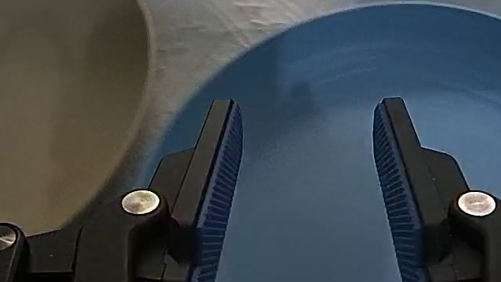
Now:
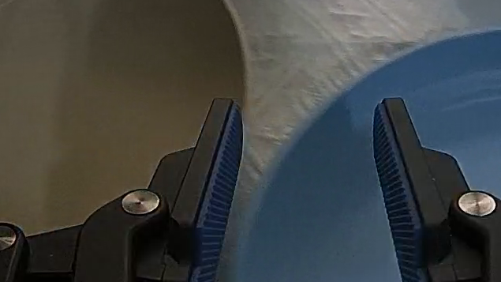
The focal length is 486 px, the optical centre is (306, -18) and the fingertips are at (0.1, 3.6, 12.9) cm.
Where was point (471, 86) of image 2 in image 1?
[348, 58]
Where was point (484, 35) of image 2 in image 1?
[355, 11]
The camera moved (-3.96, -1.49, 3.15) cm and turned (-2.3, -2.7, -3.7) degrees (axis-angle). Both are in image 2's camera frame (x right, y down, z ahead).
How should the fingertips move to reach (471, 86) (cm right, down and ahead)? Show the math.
Match in image 1: (348, 58)
Lens distortion: too large to triangulate
Depth by eye ≈ 18.4 cm
Right of the camera ≈ 6.6 cm
Down from the camera ≈ 4.2 cm
Offset = (right, down, depth) - fingertips = (6.6, 4.2, 18.4) - (0.1, 3.6, 12.9) = (6.5, 0.6, 5.5) cm
Would the fingertips close on that exact spot? no
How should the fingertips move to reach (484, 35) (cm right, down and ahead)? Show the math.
Match in image 1: (355, 11)
Lens distortion: too large to triangulate
Depth by eye ≈ 18.3 cm
Right of the camera ≈ 7.1 cm
Down from the camera ≈ 2.1 cm
Offset = (right, down, depth) - fingertips = (7.1, 2.1, 18.3) - (0.1, 3.6, 12.9) = (7.0, -1.5, 5.4) cm
Would the fingertips close on that exact spot? no
